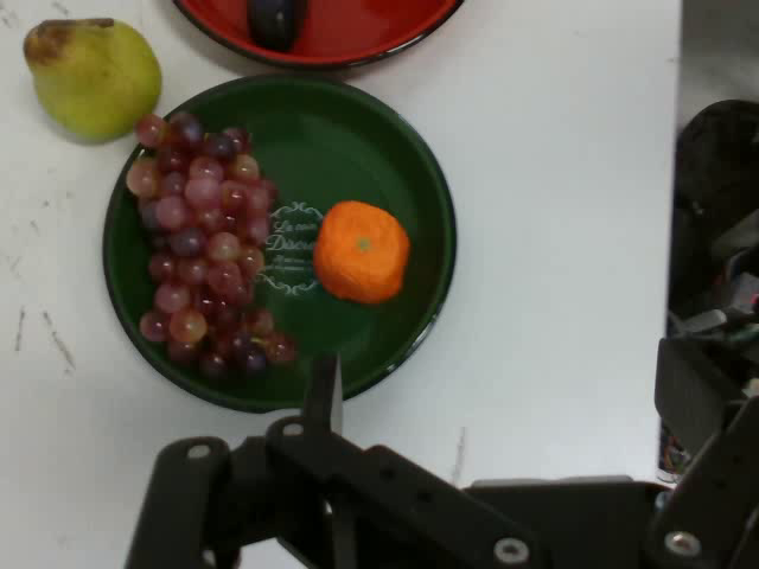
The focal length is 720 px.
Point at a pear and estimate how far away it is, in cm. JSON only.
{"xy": [91, 75], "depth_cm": 43.0}
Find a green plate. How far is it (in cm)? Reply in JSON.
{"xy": [397, 147], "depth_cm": 45.3}
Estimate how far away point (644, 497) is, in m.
0.113
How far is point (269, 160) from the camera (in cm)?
46.5
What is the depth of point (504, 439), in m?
0.430
